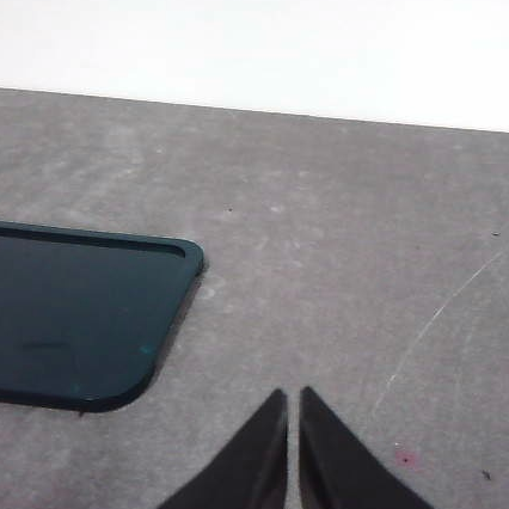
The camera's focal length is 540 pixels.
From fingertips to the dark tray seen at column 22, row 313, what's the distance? The separation between the fingertips and the dark tray seen at column 22, row 313 measures 254 mm.
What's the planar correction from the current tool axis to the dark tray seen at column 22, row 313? In the end effector's frame, pointing the fingers straight at the dark tray seen at column 22, row 313 calls for a shift of 159 mm left and 64 mm down.
